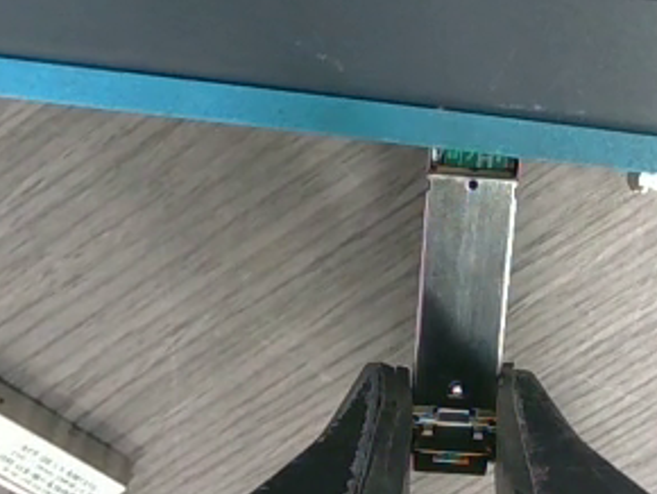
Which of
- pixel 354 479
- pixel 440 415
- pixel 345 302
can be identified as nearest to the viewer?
pixel 354 479

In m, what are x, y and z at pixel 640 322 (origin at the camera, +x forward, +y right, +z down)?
(0.153, 0.056, 0.014)

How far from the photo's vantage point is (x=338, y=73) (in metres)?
0.107

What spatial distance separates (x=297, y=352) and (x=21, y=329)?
0.164 ft

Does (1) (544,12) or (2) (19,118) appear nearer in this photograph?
(1) (544,12)

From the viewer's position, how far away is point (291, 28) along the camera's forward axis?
0.349 feet

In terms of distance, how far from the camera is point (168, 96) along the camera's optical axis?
109 mm

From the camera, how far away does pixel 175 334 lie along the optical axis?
0.166 metres

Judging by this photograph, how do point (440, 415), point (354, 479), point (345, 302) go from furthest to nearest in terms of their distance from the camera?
point (345, 302)
point (440, 415)
point (354, 479)

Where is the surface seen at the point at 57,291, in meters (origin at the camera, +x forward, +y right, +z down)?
(0.167, -0.047, 0.008)

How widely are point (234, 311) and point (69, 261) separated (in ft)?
0.098

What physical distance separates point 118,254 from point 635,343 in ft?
0.305

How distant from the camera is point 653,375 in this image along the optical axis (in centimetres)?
15.5

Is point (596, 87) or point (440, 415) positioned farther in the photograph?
point (440, 415)

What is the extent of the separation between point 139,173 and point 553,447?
0.090 metres

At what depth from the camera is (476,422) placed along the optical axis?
0.453 feet

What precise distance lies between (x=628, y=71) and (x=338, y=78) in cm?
3.4

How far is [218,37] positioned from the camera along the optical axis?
4.25 inches

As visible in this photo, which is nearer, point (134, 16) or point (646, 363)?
point (134, 16)

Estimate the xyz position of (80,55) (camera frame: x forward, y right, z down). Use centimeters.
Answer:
(11.1, -2.9, -2.2)

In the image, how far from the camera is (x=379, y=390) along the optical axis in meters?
0.124

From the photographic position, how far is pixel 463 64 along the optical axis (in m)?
0.104

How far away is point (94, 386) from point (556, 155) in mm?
103
